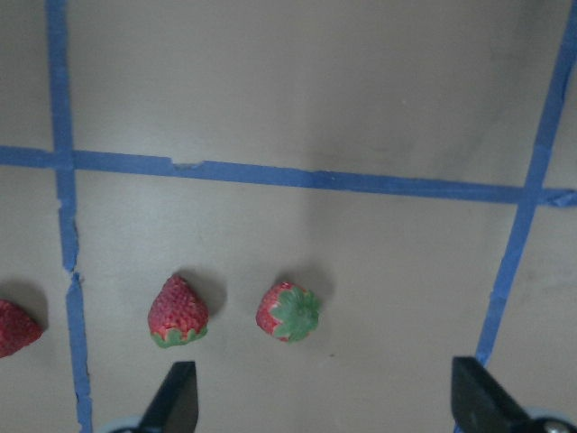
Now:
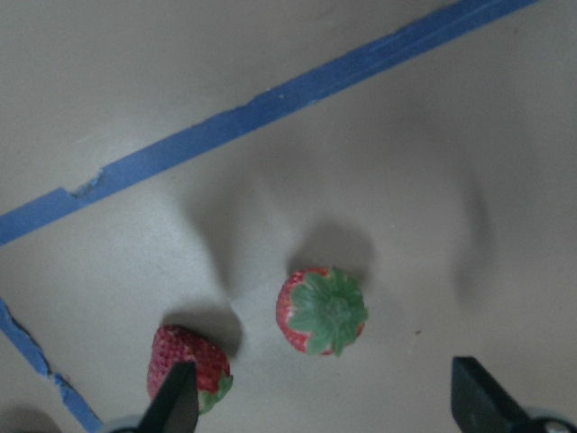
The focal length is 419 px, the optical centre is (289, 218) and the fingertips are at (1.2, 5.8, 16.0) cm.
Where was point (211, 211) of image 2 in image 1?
[253, 220]
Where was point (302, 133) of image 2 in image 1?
[332, 204]
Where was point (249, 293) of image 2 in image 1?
[244, 282]
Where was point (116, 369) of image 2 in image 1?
[122, 289]
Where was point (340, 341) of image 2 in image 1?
[295, 335]
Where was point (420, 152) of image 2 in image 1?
[390, 248]
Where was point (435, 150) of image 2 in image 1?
[398, 250]
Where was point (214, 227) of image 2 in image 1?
[248, 231]
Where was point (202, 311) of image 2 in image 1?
[206, 278]
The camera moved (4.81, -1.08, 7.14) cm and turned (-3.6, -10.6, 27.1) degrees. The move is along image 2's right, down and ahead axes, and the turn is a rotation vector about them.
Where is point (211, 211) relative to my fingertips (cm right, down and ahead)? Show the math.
Match in image 1: (253, 220)
Lens distortion: small
Corrected for the turn = (253, 220) rotated by (3.6, 10.6, -27.1) degrees = (327, 193)
Shift in x = 327 - 211 = 116 px
Pixels from centre = 327 - 289 = 38 px
Depth = (focal length * move right - pixels from centre * move ahead) / shift = (419 * 4.81 - 38 * 7.14) / 116 = (2015.39 - 271.32) / 116 = 1744.07 / 116 = 15.0 cm
Right of the camera = (x - centre x) * depth / focal length = (211 - 289) * 15.0 / 419 = -2.8 cm
Down from the camera = (y - centre y) * depth / focal length = (211 - 218) * 15.0 / 419 = -0.3 cm
Offset = (right, down, depth) - fingertips = (-2.8, -0.3, 15.0) - (1.2, 5.8, 16.0) = (-4.0, -6.1, -1.0) cm
If I closed now, would that point be between the fingertips? no
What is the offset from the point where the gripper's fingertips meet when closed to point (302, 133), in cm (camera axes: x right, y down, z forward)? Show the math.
Match in image 1: (332, 204)
Lens distortion: small
Corrected for the turn = (332, 204) rotated by (3.6, 10.6, -27.1) degrees = (392, 140)
Shift in x = 392 - 302 = 90 px
Pixels from centre = 392 - 289 = 103 px
Depth = (focal length * move right - pixels from centre * move ahead) / shift = (419 * 4.81 - 103 * 7.14) / 90 = (2015.39 - 735.42) / 90 = 1279.97 / 90 = 14.2 cm
Right of the camera = (x - centre x) * depth / focal length = (302 - 289) * 14.2 / 419 = 0.4 cm
Down from the camera = (y - centre y) * depth / focal length = (133 - 218) * 14.2 / 419 = -2.9 cm
Offset = (right, down, depth) - fingertips = (0.4, -2.9, 14.2) - (1.2, 5.8, 16.0) = (-0.8, -8.7, -1.8) cm
If I closed now, would that point be between the fingertips? no
